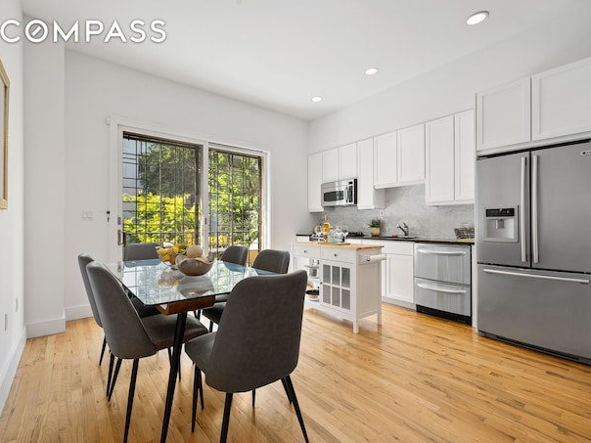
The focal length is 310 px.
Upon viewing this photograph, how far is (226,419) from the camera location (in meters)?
1.28

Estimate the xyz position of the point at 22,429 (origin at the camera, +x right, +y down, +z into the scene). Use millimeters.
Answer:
(-1443, 1100, 1598)

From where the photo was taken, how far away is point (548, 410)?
5.94 ft

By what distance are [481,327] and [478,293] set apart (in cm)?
32

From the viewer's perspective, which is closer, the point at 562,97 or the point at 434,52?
the point at 562,97

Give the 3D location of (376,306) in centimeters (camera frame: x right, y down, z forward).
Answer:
(86, 91, 327)

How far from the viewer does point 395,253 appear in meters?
3.97

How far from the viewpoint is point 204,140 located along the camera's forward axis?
4.44 metres

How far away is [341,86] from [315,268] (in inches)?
103

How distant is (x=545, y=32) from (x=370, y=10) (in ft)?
5.83

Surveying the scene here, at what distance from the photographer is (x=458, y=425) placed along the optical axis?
1.66 m

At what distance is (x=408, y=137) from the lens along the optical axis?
13.7ft

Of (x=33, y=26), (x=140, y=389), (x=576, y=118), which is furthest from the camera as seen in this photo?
(x=33, y=26)

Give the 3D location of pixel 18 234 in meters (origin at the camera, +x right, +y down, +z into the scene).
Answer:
(-2.33, 0.11, 2.55)

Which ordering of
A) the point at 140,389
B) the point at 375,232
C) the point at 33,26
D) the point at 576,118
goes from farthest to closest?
the point at 375,232, the point at 33,26, the point at 576,118, the point at 140,389

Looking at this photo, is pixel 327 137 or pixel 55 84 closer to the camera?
pixel 55 84

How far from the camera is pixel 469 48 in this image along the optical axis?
344 cm

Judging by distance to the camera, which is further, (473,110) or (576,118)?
(473,110)

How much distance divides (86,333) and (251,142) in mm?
3405

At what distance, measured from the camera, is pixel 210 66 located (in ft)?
12.3

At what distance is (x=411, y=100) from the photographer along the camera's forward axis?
4.17 metres

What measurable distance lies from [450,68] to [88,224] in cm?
469

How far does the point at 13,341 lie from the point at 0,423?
2.79 ft
